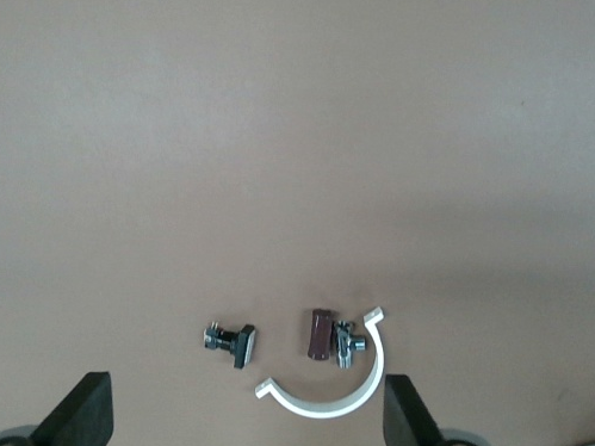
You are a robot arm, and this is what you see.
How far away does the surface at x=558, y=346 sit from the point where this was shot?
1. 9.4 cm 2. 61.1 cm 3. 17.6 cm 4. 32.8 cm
2
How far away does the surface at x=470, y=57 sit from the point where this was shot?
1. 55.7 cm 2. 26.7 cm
1
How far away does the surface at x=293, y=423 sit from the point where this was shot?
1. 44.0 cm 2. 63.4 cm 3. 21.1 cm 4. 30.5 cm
2
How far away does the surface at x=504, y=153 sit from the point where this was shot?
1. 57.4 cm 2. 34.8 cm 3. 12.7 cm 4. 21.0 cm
1
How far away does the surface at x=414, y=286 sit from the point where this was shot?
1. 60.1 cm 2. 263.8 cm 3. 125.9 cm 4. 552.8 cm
1
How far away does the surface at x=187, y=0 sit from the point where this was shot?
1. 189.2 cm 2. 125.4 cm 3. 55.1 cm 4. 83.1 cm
3
